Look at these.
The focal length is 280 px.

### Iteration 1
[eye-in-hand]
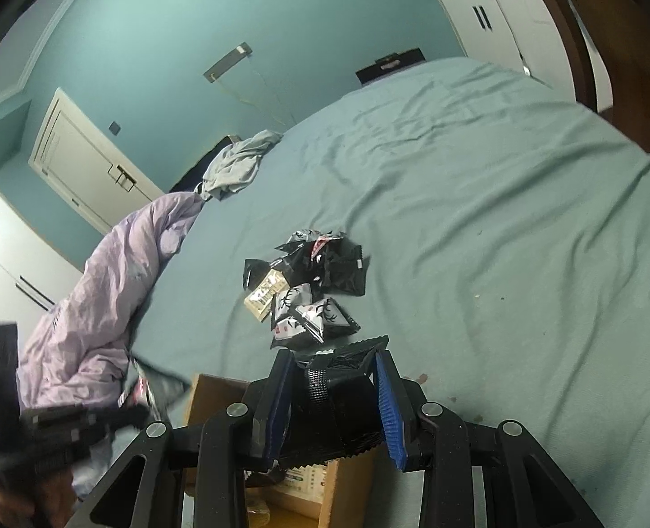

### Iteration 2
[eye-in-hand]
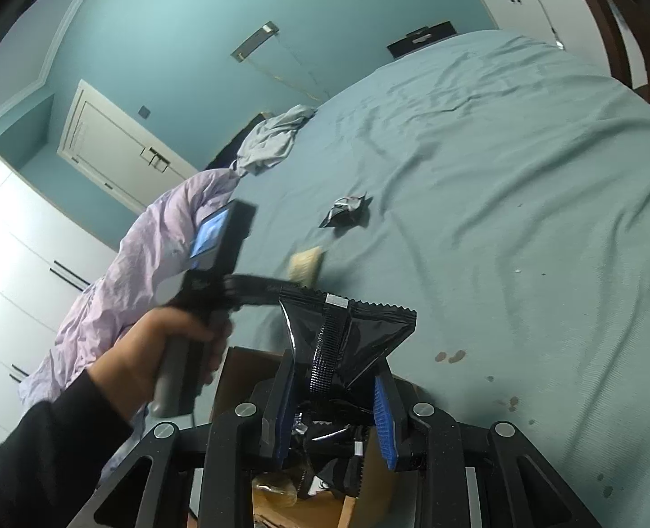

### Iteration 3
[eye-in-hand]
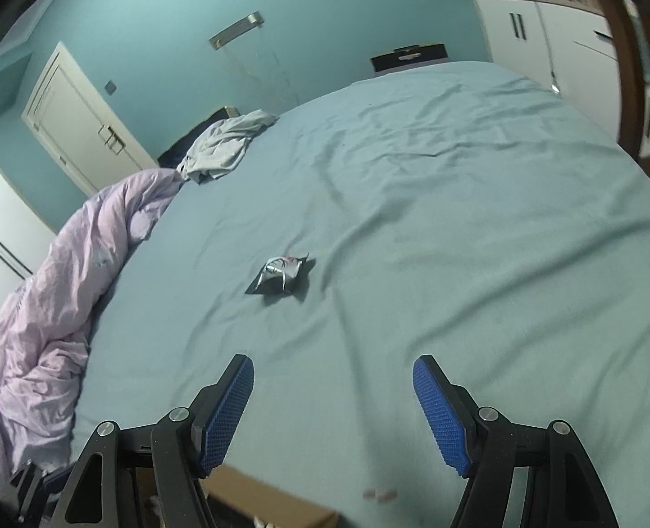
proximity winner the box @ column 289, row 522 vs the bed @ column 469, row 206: box
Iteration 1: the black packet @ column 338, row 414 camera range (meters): 0.10
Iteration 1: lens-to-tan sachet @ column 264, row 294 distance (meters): 0.38
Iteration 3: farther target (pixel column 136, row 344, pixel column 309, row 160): pixel column 309, row 160
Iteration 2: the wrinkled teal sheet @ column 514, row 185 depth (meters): 0.24
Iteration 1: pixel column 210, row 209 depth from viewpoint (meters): 0.83
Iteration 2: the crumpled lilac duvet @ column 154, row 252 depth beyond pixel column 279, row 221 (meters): 0.16
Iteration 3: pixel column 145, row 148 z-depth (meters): 1.65
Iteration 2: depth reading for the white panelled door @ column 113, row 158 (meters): 1.83
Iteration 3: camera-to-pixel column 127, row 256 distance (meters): 0.65
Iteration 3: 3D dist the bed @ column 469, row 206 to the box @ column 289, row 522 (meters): 0.34
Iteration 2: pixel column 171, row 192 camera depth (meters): 0.84
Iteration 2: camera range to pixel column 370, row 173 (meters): 0.42
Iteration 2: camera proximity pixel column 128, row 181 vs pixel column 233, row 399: pixel column 233, row 399
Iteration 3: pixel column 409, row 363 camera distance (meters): 0.21
